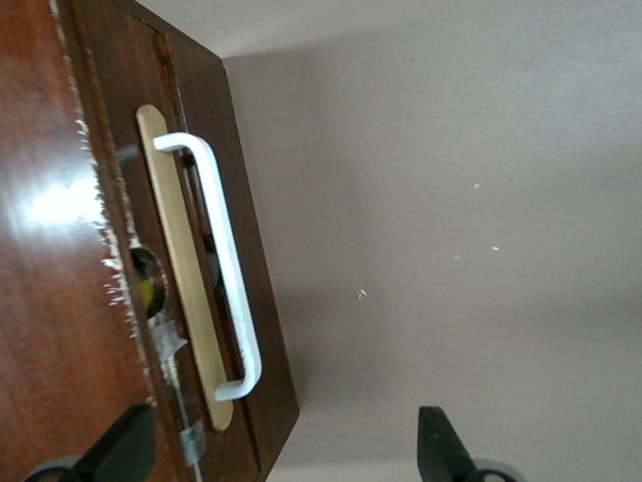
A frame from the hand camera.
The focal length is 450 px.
- the drawer at pixel [188, 290] distance from viewpoint: 26.9 cm
- point [63, 70] distance from viewpoint: 21.2 cm
- point [303, 31] distance from viewpoint: 39.7 cm
- point [605, 48] distance from viewpoint: 35.1 cm
